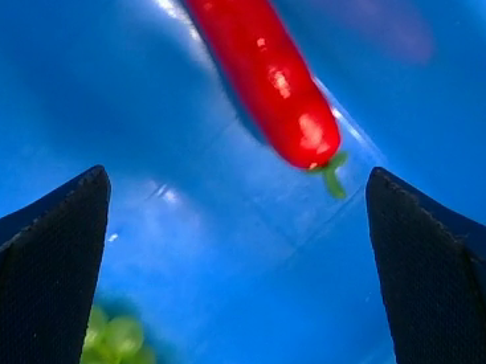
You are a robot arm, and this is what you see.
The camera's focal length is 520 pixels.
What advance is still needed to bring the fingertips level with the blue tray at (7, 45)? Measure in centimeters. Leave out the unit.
8.1
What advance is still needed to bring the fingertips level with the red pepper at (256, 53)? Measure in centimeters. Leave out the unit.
8.0
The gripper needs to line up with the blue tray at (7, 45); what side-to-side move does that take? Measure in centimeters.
9.1 left
